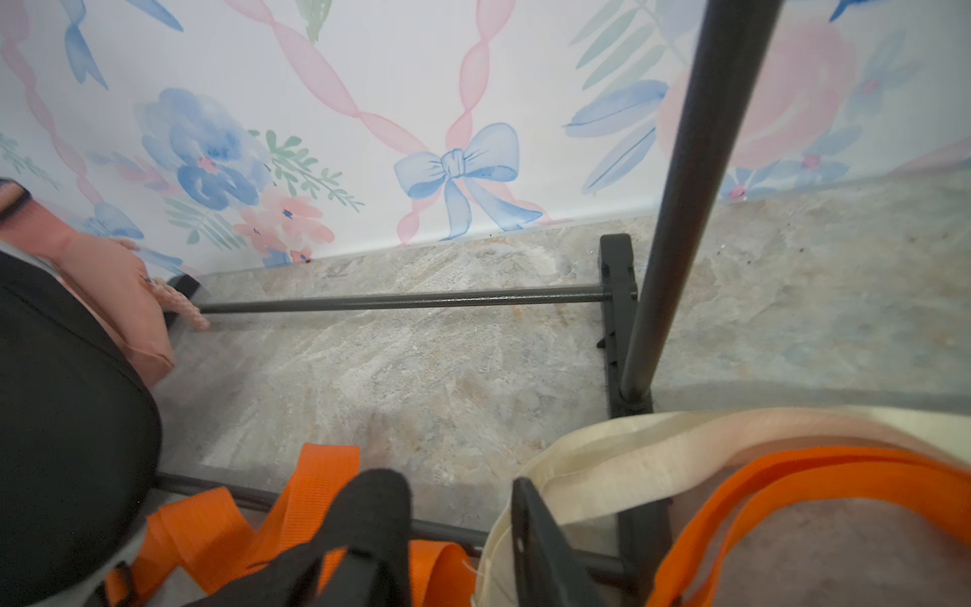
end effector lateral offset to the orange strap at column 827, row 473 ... 19.8 cm to the right
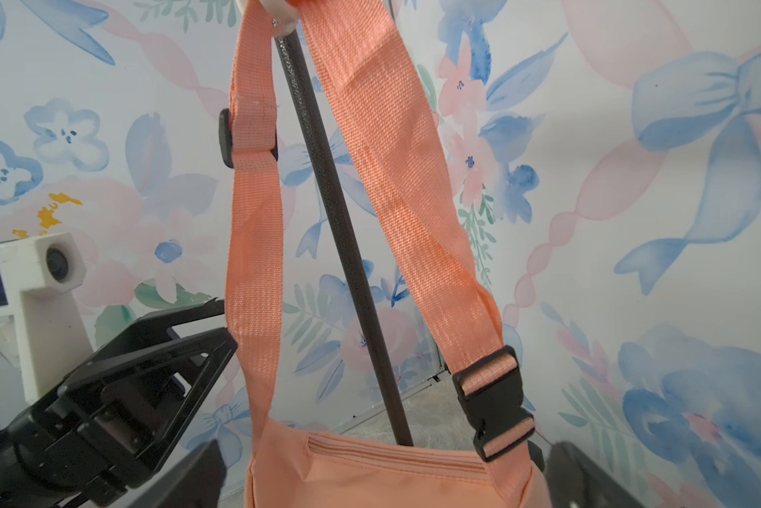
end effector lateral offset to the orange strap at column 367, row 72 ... 1.3 cm to the left
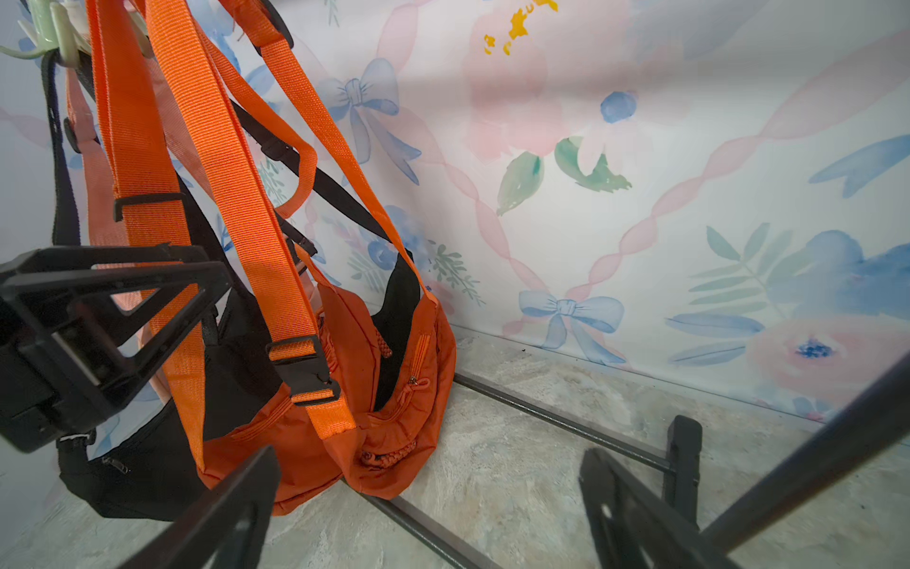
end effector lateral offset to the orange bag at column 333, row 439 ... 9.9 cm to the left
